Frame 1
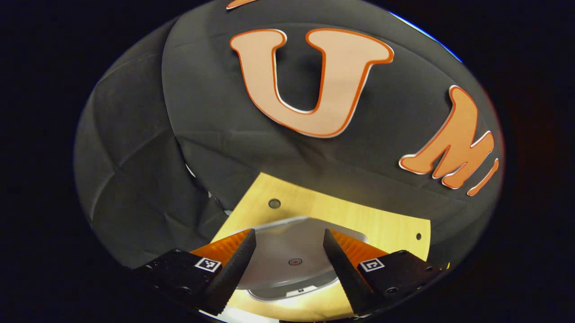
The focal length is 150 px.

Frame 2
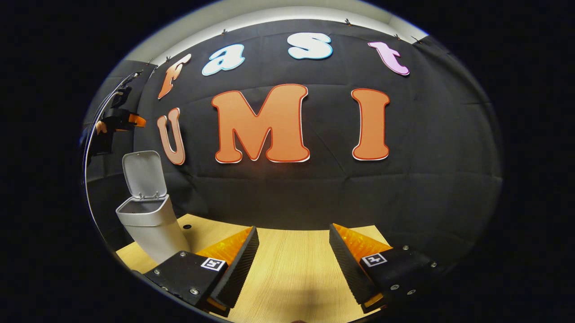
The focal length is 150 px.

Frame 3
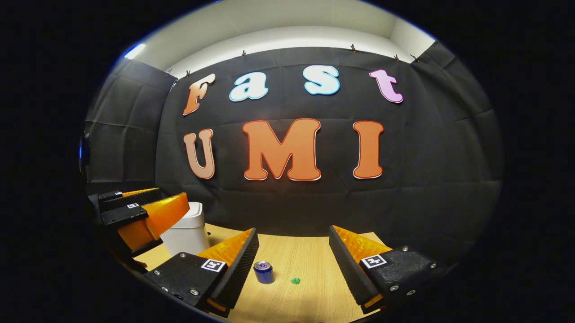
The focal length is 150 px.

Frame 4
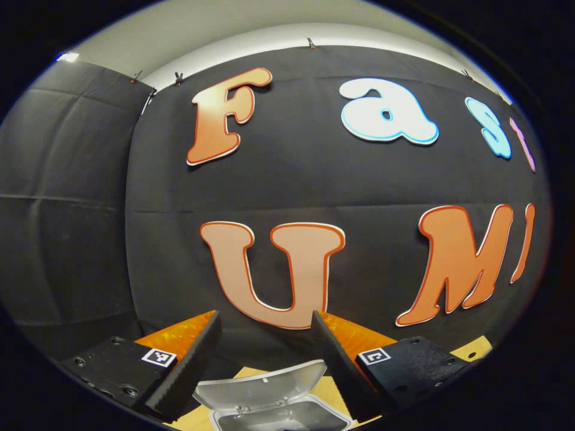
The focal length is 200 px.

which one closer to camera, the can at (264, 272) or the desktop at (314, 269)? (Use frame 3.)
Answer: The can
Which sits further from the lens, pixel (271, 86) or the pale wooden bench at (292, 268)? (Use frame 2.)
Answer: Pixel (271, 86)
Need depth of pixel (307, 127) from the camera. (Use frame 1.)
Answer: 37.3 cm
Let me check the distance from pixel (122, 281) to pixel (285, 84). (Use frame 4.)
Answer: 88.7 cm
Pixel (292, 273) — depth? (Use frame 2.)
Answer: 35.5 cm
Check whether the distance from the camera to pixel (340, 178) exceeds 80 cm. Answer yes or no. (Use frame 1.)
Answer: No
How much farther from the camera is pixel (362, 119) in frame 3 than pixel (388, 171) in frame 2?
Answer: 11.8 cm
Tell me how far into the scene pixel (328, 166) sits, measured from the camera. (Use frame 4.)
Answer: 40.4 cm
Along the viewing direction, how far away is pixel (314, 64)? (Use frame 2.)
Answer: 41.8 cm
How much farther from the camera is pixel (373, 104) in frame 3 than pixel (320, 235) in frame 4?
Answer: 21.3 cm
